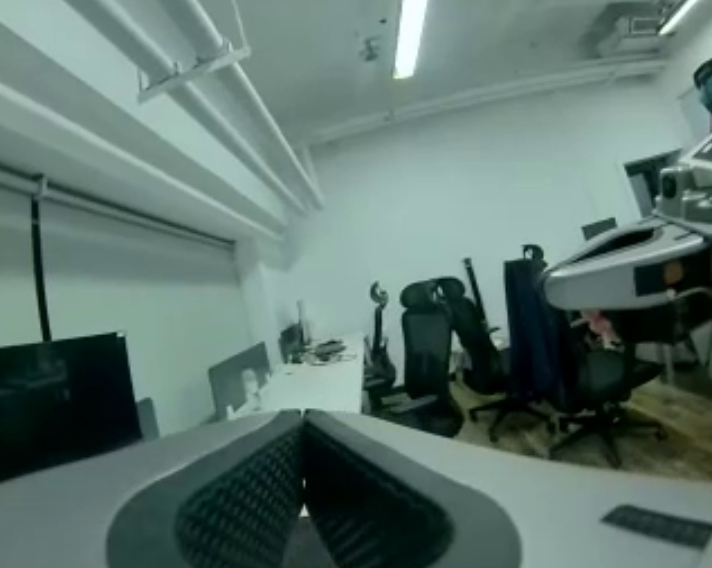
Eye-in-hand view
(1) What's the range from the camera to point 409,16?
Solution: approx. 1.87 meters
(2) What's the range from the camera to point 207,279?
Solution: approx. 2.07 meters
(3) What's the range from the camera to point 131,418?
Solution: approx. 0.65 meters
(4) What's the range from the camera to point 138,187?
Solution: approx. 1.19 meters
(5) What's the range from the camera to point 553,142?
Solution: approx. 3.33 meters
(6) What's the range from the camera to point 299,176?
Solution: approx. 2.19 meters
